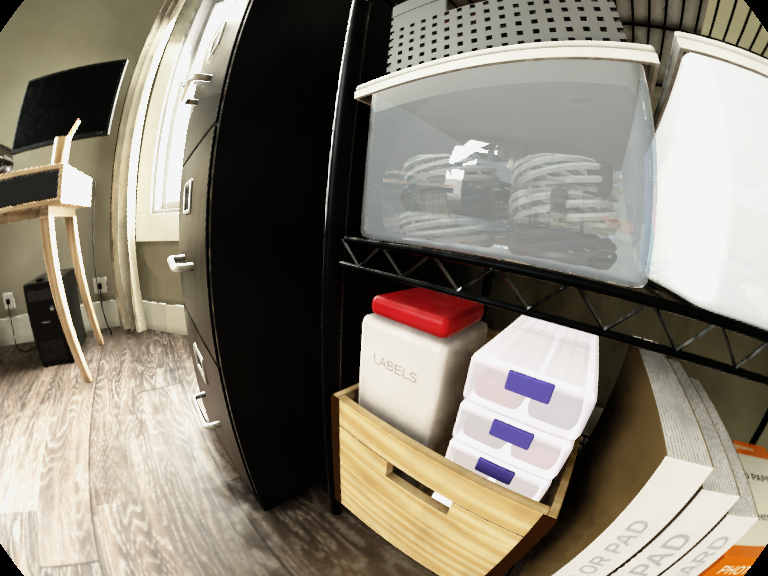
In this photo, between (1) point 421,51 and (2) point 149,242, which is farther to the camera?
(2) point 149,242

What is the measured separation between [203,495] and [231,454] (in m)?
0.13

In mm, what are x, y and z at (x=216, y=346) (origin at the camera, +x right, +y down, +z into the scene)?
(-220, 77, 314)

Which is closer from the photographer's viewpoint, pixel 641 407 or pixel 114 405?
pixel 641 407

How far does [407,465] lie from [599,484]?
22.6cm

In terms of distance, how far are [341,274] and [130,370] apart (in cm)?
105.7

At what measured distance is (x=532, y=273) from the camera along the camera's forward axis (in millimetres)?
168

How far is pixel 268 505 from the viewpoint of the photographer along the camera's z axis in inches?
15.71

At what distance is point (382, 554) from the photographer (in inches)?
13.36

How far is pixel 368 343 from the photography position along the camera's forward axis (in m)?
0.31

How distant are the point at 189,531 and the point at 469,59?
0.80 m

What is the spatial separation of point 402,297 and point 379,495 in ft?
0.88

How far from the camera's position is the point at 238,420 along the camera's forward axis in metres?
0.34

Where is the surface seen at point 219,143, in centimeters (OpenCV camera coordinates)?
(-18.7, -16.5, 24.8)

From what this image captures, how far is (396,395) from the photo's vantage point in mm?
288

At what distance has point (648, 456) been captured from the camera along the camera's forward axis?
113mm

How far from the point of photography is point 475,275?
31.02 inches

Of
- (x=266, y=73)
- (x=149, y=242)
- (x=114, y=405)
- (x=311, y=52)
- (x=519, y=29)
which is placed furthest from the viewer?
(x=149, y=242)

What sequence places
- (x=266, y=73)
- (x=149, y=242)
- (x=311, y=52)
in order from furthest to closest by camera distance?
1. (x=149, y=242)
2. (x=311, y=52)
3. (x=266, y=73)

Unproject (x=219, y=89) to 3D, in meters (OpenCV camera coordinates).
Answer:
(-0.207, -0.249, 0.243)

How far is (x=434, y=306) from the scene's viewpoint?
0.920ft

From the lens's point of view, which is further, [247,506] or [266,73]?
[247,506]

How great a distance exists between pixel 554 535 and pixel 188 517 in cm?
64.1
